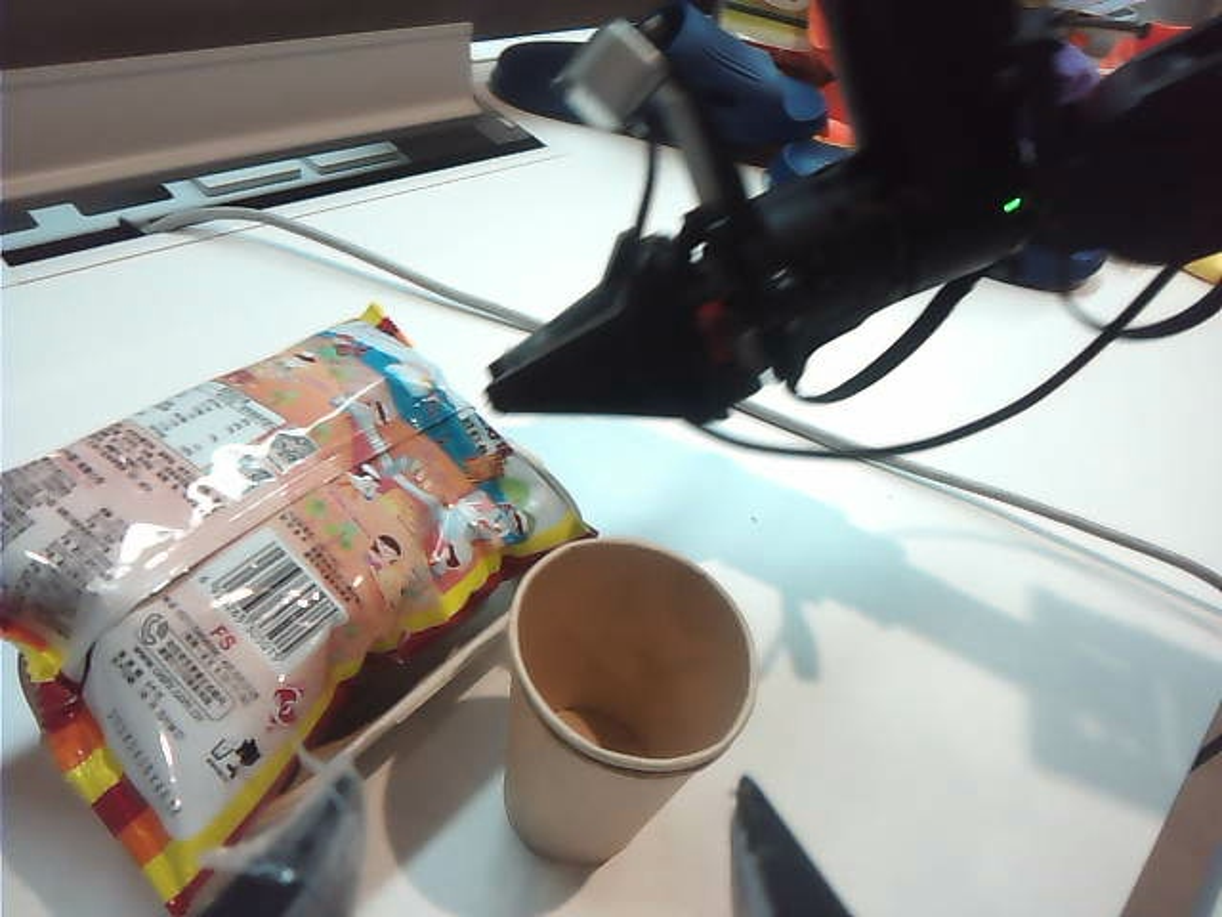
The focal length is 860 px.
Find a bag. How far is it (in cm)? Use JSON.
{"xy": [251, 575], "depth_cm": 24.5}
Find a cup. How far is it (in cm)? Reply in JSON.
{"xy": [629, 698], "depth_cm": 31.8}
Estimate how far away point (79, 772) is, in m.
0.23
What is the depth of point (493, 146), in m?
0.66
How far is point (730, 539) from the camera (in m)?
0.43
